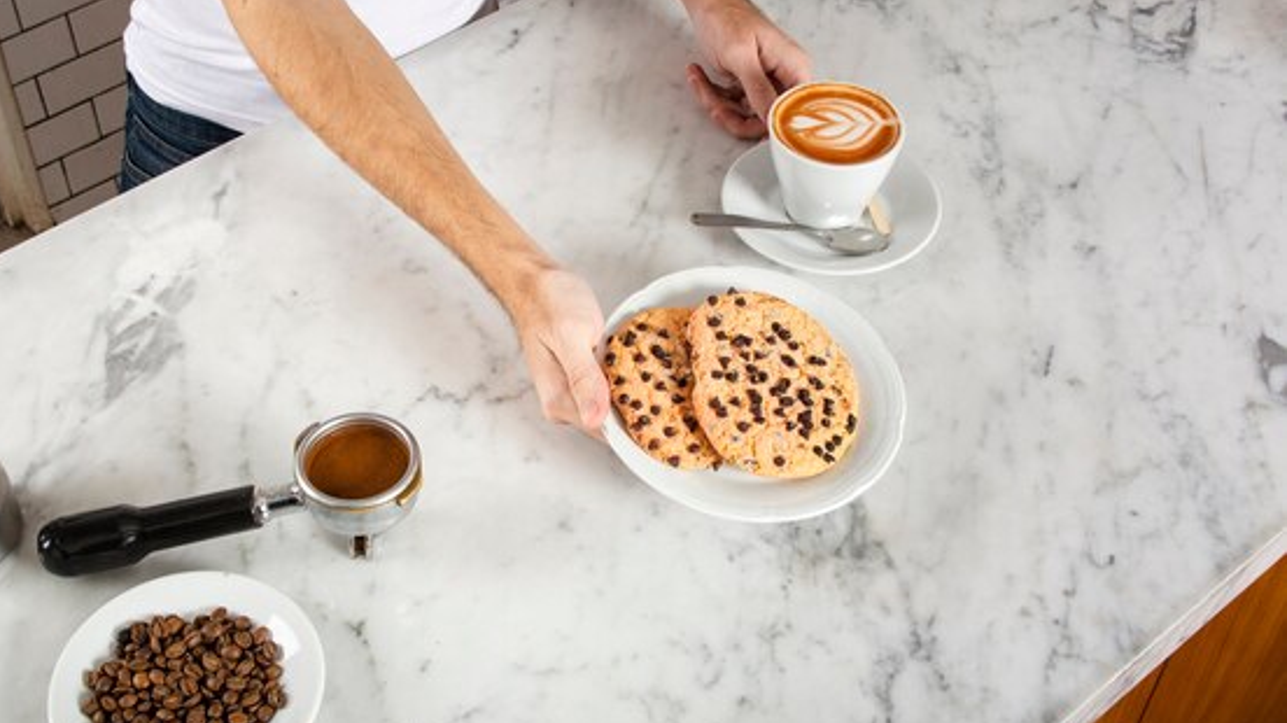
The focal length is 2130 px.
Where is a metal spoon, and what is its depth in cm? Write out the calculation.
Pixel: (828, 239)
Endpoints: (691, 215), (889, 243)
Apparent size = √((889 - 691)² + (243 - 215)²) = 200 px
Actual size ≈ 13.1 cm
Distance from the camera = focal length · actual size / apparent size = 2130 · 13.1 / 200 = 139.5 cm
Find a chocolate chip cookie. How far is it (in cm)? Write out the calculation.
Pixel: (770, 385)
Endpoints: (709, 297), (826, 467)
Apparent size = √((826 - 709)² + (467 - 297)²) = 206 px
Actual size ≈ 12.2 cm
Distance from the camera = focal length · actual size / apparent size = 2130 · 12.2 / 206 = 126.1 cm
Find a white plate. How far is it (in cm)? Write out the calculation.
Pixel: (761, 488)
Endpoints: (609, 316), (889, 465)
Apparent size = √((889 - 609)² + (465 - 316)²) = 317 px
Actual size ≈ 18.6 cm
Distance from the camera = focal length · actual size / apparent size = 2130 · 18.6 / 317 = 125.0 cm
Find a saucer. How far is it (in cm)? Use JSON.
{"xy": [187, 605], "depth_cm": 118.4}
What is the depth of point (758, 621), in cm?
121.4
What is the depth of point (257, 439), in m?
1.295
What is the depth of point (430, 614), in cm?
121.3
